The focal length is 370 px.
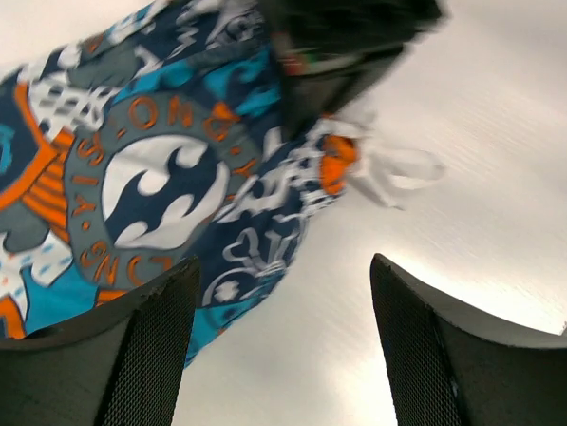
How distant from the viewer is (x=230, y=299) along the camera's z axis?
0.233m

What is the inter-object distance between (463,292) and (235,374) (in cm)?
16.4

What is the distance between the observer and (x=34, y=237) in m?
0.278

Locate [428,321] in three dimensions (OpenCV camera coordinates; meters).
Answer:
(0.034, 0.025, 0.084)

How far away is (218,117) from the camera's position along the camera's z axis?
276 millimetres

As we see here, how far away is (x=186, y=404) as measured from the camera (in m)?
0.243

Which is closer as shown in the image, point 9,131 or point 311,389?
point 311,389

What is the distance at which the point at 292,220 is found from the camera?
23.3 centimetres

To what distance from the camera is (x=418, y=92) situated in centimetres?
27.8

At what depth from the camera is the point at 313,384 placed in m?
0.237

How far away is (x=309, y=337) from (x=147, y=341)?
0.170 metres

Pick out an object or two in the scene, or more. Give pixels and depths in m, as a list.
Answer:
- printed cloth (123, 180): 0.277 m

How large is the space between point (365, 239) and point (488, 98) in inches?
5.60

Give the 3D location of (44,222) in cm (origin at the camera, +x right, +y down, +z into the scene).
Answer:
(-18.4, 0.8, 28.0)

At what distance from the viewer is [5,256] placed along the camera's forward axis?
0.909ft

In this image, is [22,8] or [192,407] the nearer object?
[192,407]

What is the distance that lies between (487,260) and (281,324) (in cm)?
14.7
